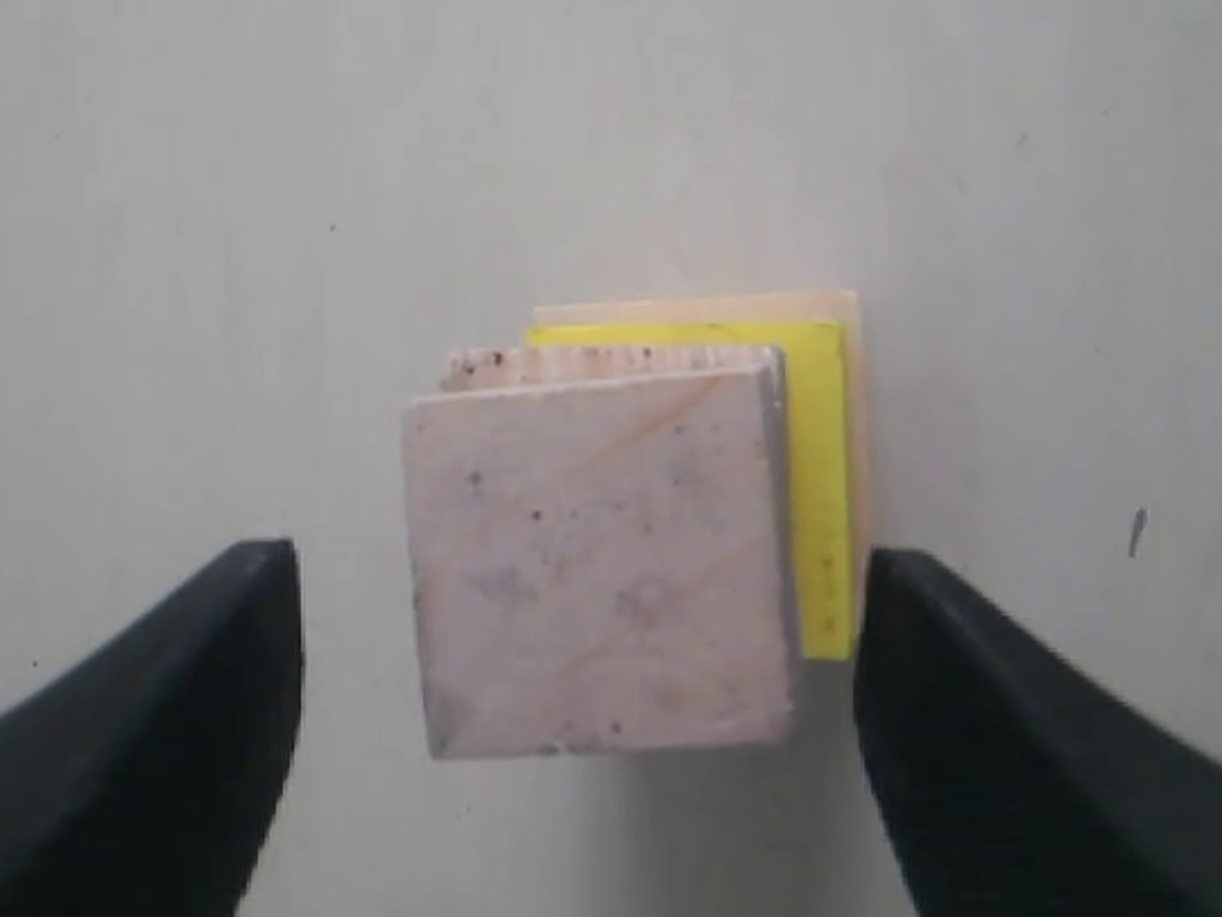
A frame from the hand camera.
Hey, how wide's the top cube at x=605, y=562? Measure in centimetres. 4.1
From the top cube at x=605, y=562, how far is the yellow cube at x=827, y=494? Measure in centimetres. 9.1
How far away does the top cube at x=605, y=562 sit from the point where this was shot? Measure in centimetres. 11.9
